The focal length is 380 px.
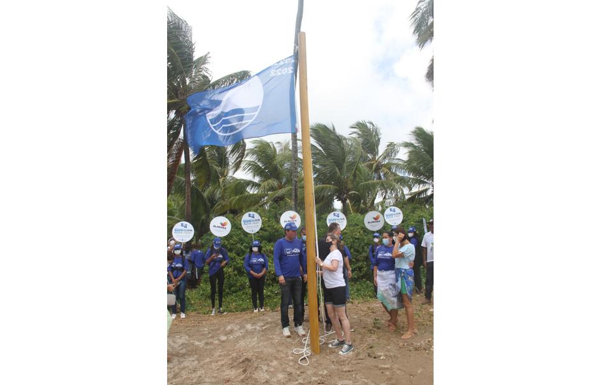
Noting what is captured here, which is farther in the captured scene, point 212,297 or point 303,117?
point 212,297

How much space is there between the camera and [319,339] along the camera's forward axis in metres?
5.87

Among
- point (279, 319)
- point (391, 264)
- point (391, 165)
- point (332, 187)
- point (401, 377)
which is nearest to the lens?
point (401, 377)

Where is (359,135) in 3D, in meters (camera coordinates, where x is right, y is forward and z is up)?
(3.32, 21.48, 3.23)

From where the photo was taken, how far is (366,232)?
12.6 metres

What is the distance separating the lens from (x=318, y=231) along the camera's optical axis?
13737mm

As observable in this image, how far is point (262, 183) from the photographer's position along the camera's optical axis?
18.6 meters

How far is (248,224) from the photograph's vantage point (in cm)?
934

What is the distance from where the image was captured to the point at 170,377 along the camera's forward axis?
544cm

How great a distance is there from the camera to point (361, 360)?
563 cm

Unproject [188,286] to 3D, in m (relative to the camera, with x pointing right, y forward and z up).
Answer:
(-3.99, 13.30, -3.33)

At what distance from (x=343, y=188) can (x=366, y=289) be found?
7.71 metres

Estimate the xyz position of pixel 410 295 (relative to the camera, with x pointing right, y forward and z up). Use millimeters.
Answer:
(1880, 6465, -1774)

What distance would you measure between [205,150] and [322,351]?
11121 mm

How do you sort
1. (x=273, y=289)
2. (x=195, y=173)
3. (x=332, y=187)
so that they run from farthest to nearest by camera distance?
(x=332, y=187) → (x=195, y=173) → (x=273, y=289)

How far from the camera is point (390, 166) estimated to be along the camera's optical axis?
69.1ft

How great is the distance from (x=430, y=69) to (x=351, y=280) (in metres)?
8.09

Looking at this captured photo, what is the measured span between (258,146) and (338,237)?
46.5ft

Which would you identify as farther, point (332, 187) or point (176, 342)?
point (332, 187)

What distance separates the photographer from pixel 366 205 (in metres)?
18.0

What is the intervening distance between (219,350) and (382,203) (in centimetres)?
1206

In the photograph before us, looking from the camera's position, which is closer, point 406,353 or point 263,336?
point 406,353

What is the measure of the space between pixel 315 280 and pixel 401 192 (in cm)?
1355
